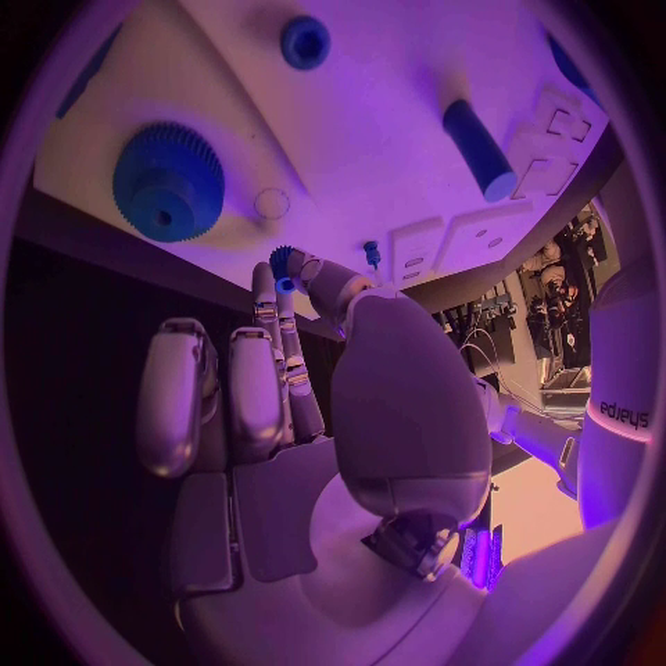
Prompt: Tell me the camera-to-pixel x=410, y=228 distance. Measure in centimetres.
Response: 15.3cm

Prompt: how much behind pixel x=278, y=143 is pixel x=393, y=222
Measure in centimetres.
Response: 7.5cm

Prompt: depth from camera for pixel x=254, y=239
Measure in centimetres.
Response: 13.1cm

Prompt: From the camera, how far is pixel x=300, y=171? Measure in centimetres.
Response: 7.9cm

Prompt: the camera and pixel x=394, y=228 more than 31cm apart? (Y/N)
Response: N

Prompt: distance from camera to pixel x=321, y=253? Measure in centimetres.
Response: 17.1cm

